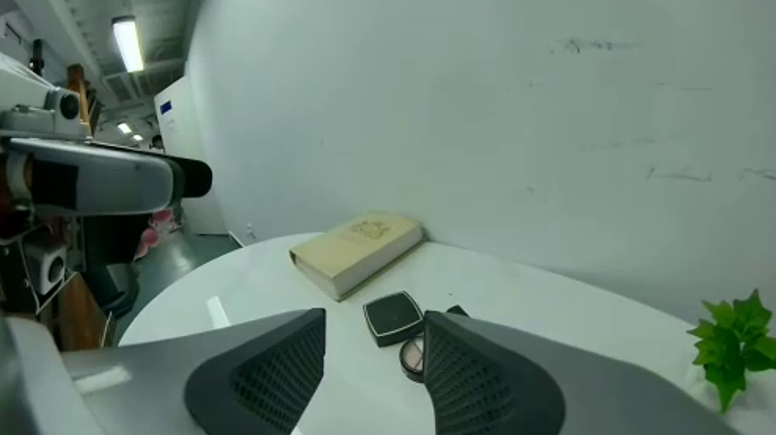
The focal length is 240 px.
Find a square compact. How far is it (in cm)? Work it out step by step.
Pixel: (391, 318)
Edge pixels: (369, 328), (420, 309)
Size in pixels = sqrt((420 - 369)^2 + (328 - 309)^2) = 54 px
Real size ≈ 6.5 cm
Depth = focal length * real size / size in pixels = 240 * 6.5 / 54 = 28.9 cm
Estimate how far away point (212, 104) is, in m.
1.476
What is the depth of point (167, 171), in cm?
9.4
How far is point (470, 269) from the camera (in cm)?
36.1
